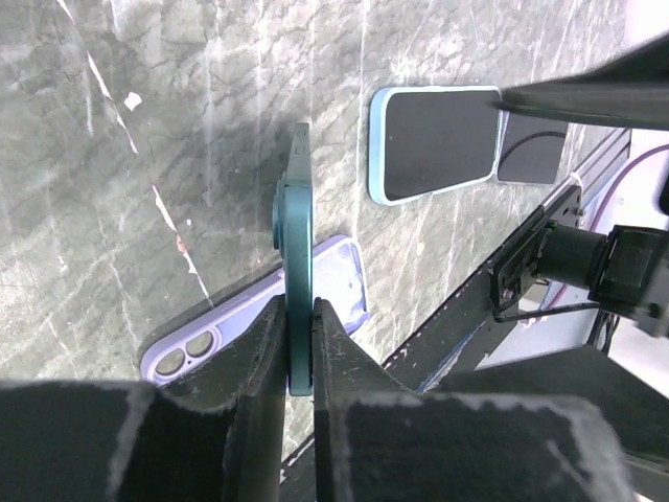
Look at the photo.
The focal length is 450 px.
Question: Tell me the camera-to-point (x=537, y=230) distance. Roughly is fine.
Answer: 0.50 m.

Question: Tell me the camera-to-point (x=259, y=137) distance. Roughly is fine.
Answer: 0.24 m.

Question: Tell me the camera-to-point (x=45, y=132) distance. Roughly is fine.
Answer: 0.17 m.

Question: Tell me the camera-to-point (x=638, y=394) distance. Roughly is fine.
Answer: 0.15 m.

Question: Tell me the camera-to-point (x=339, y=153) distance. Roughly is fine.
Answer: 0.28 m.

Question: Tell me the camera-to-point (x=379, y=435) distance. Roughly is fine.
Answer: 0.03 m.

